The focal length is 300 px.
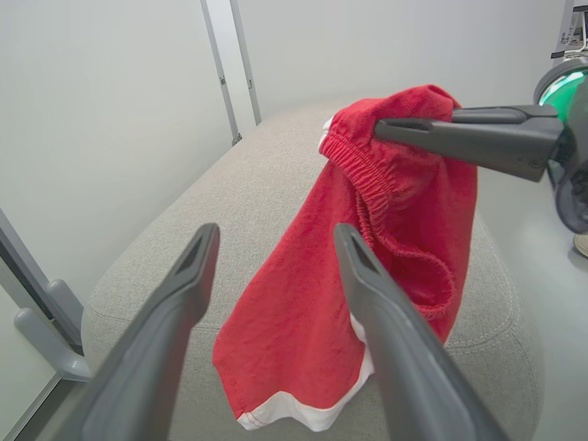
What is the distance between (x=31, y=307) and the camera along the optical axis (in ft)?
1.833

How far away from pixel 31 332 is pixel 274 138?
25.75 inches

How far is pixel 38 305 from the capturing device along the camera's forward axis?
0.577m

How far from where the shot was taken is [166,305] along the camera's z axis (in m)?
0.074

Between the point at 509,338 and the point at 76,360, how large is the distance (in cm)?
77.0

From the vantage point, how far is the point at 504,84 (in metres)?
1.115

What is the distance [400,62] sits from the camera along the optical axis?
110.7cm

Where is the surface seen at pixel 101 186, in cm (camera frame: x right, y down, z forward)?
(-47.7, -8.5, 72.0)

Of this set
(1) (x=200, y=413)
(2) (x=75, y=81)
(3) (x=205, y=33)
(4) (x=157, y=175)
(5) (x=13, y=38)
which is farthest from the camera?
(3) (x=205, y=33)

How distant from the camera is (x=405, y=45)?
3.520 ft

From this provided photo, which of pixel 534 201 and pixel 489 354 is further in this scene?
pixel 534 201

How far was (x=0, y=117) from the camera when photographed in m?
0.499

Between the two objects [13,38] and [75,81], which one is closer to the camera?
[13,38]

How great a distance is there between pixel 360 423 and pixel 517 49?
133.6 cm

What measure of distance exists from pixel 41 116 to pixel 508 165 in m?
0.778

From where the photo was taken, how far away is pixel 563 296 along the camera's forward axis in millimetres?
646

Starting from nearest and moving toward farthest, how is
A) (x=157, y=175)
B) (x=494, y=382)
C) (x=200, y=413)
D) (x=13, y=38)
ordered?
1. (x=494, y=382)
2. (x=200, y=413)
3. (x=13, y=38)
4. (x=157, y=175)

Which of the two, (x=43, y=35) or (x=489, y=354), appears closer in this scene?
(x=489, y=354)

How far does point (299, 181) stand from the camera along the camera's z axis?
0.495 meters

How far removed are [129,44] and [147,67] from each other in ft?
0.276

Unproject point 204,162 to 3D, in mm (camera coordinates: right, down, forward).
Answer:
(-360, -239, 1197)

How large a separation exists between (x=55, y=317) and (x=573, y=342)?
1.031 m

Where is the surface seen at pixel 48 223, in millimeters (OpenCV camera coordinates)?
(-510, 7, 592)
